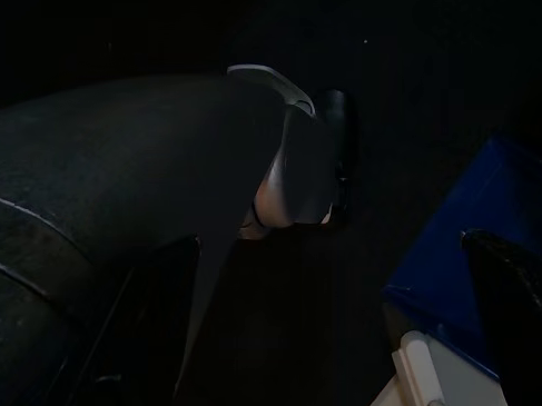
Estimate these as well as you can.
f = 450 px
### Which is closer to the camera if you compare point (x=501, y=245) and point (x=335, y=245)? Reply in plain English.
The nearer one is point (x=501, y=245).

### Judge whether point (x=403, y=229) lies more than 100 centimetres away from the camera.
no

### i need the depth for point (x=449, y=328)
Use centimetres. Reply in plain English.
Estimated at 53.0 centimetres.

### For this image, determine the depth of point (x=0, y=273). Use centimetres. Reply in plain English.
Its depth is about 8.0 centimetres.

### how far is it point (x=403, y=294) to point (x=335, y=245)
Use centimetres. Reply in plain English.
About 10.7 centimetres apart.

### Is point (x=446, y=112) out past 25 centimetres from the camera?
yes

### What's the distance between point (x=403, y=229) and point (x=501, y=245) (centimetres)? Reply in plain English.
Looks like 50.4 centimetres.

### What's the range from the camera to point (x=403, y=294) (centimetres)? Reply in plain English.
The depth is 58.2 centimetres.

